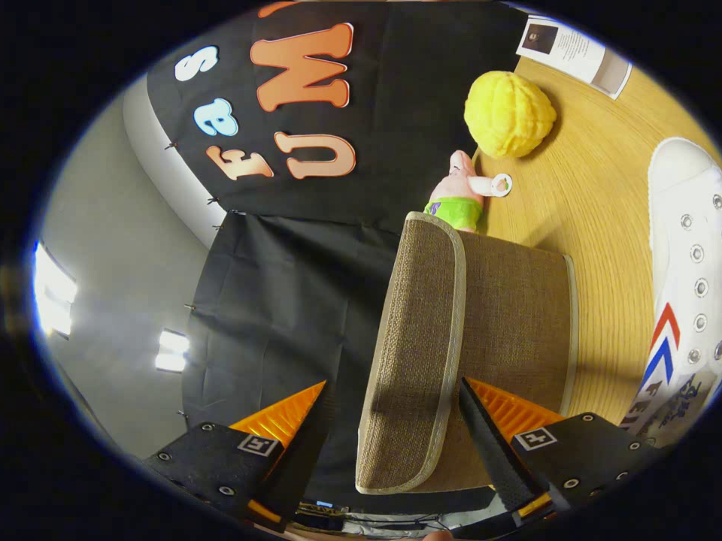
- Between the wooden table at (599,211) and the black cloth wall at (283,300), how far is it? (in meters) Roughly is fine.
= 1.13
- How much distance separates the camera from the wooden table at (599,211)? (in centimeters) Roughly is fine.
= 14
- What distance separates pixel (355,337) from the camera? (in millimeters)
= 990
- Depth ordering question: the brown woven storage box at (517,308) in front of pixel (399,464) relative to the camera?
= no
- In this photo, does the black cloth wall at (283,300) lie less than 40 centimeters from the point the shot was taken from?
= no
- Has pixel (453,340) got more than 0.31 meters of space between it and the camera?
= no
